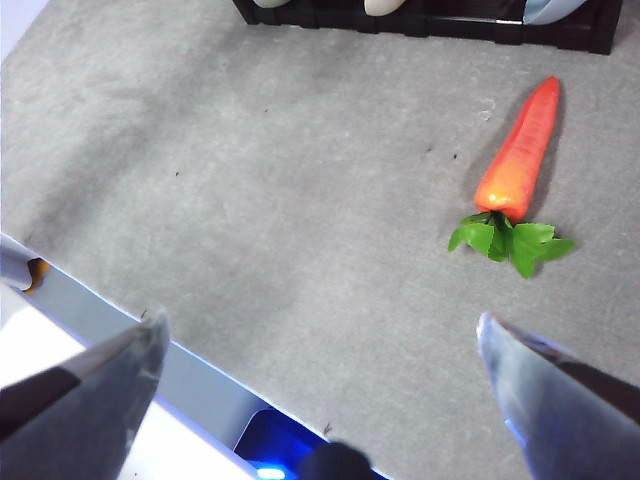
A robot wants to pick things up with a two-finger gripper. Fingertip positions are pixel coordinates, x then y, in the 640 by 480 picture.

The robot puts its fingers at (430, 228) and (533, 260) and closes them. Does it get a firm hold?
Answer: No

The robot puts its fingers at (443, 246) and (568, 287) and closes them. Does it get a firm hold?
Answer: No

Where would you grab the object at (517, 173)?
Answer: [[485, 157], [555, 178]]

